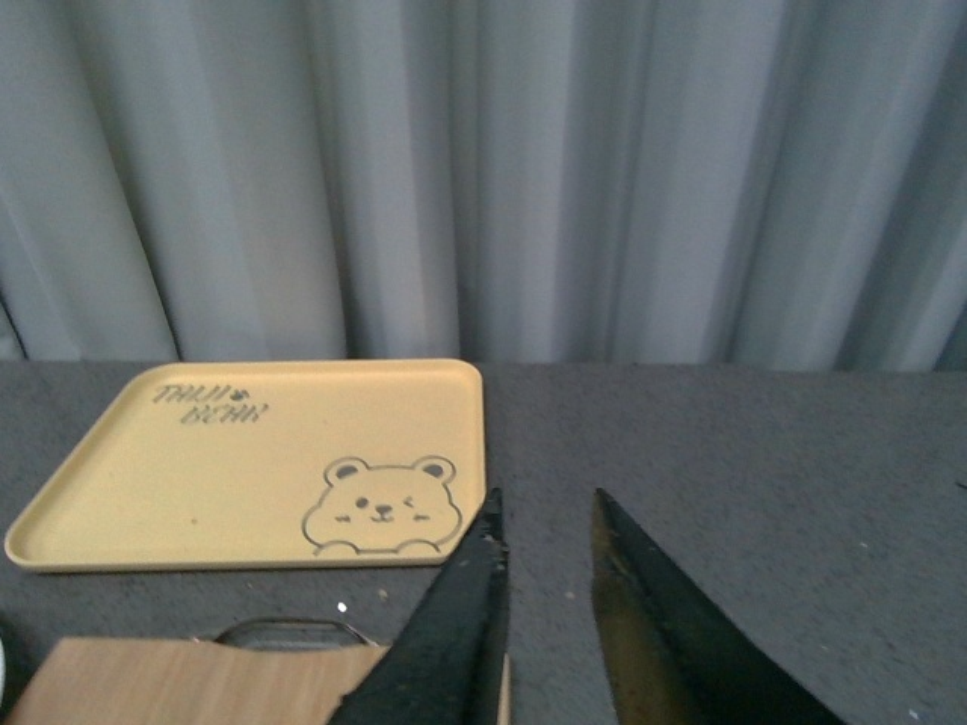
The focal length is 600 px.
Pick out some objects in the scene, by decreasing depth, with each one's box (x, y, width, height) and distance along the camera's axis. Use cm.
- gray curtain: [0, 0, 967, 370], 51.3 cm
- yellow bear tray: [6, 359, 479, 212], 46.3 cm

